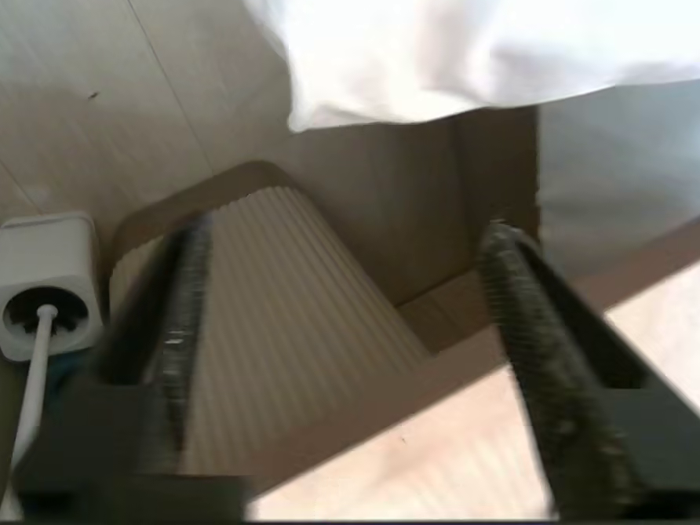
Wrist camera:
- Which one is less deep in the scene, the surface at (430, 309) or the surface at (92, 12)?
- the surface at (92, 12)
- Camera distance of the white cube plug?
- 48.4 centimeters
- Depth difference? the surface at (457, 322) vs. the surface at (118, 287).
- 30.2 centimeters
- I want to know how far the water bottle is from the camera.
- no water bottle visible
